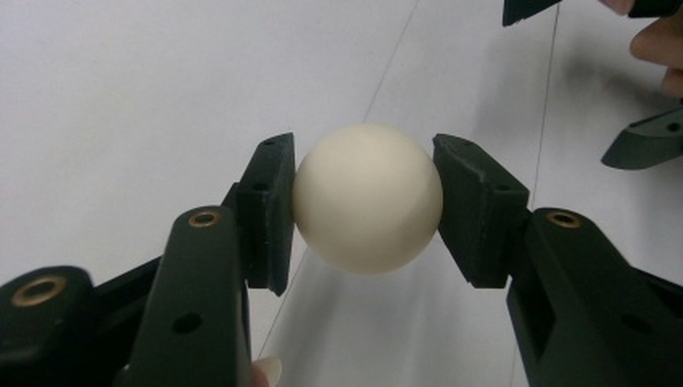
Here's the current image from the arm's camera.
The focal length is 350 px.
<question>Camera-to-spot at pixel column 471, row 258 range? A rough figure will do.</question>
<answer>approx. 88 millimetres</answer>
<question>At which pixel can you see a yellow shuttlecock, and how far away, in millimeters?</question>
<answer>no yellow shuttlecock in view</answer>
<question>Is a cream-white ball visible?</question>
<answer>yes</answer>
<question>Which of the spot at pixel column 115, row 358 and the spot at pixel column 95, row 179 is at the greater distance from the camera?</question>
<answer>the spot at pixel column 95, row 179</answer>
